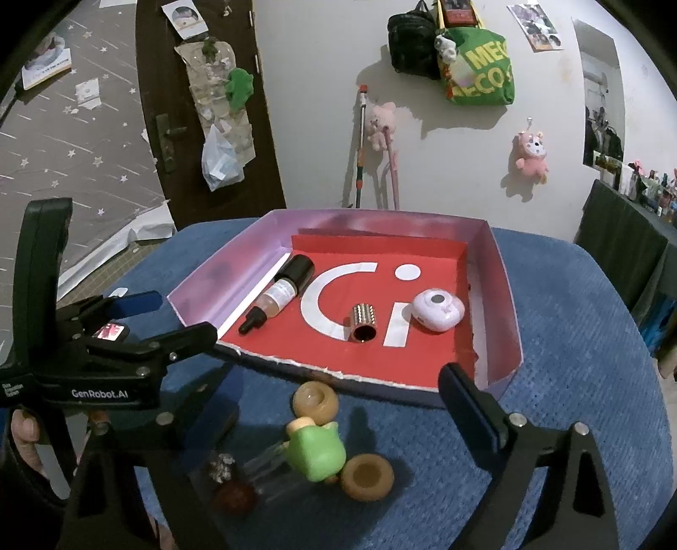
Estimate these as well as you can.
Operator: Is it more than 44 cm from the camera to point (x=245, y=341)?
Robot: no
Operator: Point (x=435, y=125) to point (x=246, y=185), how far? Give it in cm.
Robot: Roughly 102.3 cm.
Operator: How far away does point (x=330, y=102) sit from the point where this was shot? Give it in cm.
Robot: That's 110.3 cm.
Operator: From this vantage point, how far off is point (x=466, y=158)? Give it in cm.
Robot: 103.8 cm.
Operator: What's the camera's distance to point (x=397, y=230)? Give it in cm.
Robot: Somewhere near 33.4 cm.
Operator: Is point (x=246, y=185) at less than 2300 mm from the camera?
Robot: yes
